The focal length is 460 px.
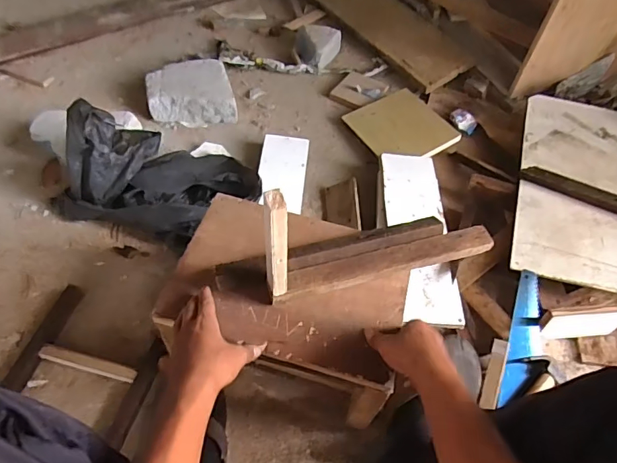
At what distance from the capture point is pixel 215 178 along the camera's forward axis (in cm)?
94.2

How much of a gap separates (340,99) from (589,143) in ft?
1.93

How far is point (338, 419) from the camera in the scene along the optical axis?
2.363 feet

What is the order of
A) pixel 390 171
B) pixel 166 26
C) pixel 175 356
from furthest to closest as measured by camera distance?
pixel 166 26
pixel 390 171
pixel 175 356

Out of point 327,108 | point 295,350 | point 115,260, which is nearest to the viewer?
point 295,350

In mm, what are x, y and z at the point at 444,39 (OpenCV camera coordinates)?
(387, -548, 1307)

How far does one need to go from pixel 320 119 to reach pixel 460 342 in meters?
0.65

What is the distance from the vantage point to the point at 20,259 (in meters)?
0.86

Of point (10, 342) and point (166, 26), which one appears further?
point (166, 26)

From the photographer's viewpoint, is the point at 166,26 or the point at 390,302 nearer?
the point at 390,302

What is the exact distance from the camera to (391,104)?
1.16m

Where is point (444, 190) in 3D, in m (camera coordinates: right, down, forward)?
(0.295, -0.088, 0.992)

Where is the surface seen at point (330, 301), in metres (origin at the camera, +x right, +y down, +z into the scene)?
(0.030, 0.095, 0.626)

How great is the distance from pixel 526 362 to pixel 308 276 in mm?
413

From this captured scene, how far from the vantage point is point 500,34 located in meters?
1.33

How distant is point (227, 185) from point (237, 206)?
260 millimetres

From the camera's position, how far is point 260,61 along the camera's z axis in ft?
4.06

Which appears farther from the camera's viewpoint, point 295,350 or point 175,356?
point 295,350

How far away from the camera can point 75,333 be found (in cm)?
77.0

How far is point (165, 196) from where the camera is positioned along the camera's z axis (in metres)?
0.93

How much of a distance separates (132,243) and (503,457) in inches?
29.71

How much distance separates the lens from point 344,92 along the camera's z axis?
3.966 ft

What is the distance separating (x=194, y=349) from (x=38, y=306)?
1.559 ft
